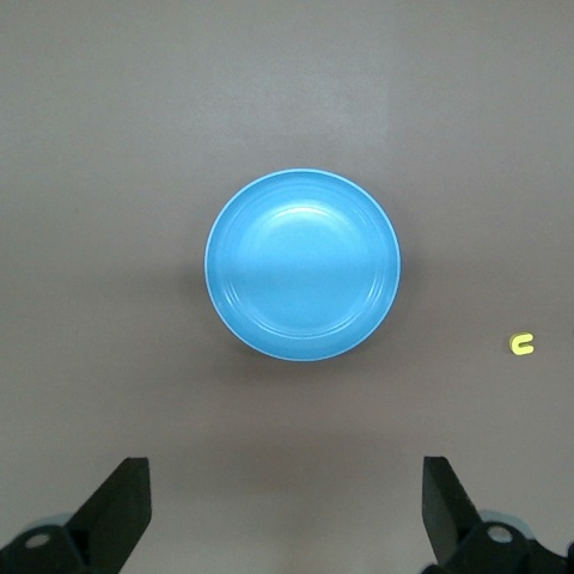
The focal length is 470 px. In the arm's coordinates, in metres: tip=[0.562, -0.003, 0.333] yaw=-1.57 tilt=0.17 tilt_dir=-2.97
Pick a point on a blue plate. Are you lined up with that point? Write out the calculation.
Blue plate: at (304, 260)
Spot straight below the gripper: (297, 271)
Gap right in the image ≈ 0.008 m
Gap up in the image ≈ 0.011 m
Image right, in the arm's axes = (cos(yaw), sin(yaw)) = (cos(-1.57), sin(-1.57)) = (0.001, -1.000)
Image up, in the arm's axes = (-sin(yaw), cos(yaw)) = (1.000, 0.001)
Move = gap right × image right + gap up × image up = 0.008 × (0.001, -1.000) + 0.011 × (1.000, 0.001) = (0.011, -0.008) m
Target = tip + move = (0.562, -0.003) + (0.011, -0.008) = (0.573, -0.011) m
Distance to move = √(0.011² + (-0.008)²) = 0.014 m
Lined up (within 0.02 m)? 0.014 < 0.02, so yes
